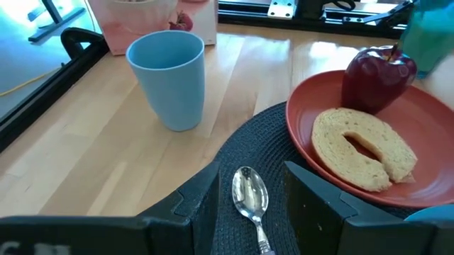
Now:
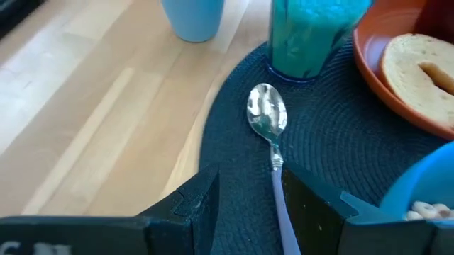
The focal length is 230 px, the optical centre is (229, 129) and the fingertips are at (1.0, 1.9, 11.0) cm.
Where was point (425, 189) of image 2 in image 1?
out of view
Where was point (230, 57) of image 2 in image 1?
[213, 142]
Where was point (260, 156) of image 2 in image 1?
[248, 238]
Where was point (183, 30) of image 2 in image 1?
[170, 120]
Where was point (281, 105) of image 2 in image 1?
[262, 188]
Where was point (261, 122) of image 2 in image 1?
[246, 206]
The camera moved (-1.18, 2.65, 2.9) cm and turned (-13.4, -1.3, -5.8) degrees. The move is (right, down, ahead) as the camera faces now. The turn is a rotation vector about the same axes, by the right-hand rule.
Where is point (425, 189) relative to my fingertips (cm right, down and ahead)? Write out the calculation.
In image 1: out of view, so can't triangulate
Depth by eye ≈ 15.2 cm
Right of the camera ≈ 13.1 cm
Down from the camera ≈ 4.0 cm
From the fingertips = (right, down, depth) - fingertips = (13.1, 4.0, 15.2) - (1.0, 1.9, 11.0) = (12.1, 2.1, 4.2) cm
Between the fingers? no
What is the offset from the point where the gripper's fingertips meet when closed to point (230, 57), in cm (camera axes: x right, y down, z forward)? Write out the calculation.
In image 1: (213, 142)
Lens distortion: small
With the camera's turn undone = (213, 142) rotated by (13.4, 1.3, 5.8) degrees = (220, 86)
Disparity in y = 86 - 57 = 29 px
Pixels from centre = 86 - 129 = -43 px
Depth = (focal length * move down - pixels from centre * move ahead) / disparity = (230 * 2.65 - (-43) * 2.9) / 29 = (609.5 - (-124.7)) / 29 = 734.2 / 29 = 25.3 cm
Right of the camera = (x - centre x) * depth / focal length = (230 - 229) * 25.3 / 230 = 0.1 cm
Down from the camera = (y - centre y) * depth / focal length = (57 - 129) * 25.3 / 230 = -7.9 cm
From the fingertips = (right, down, depth) - fingertips = (0.1, -7.9, 25.3) - (1.0, 1.9, 11.0) = (-0.9, -9.8, 14.3) cm
Between the fingers? no
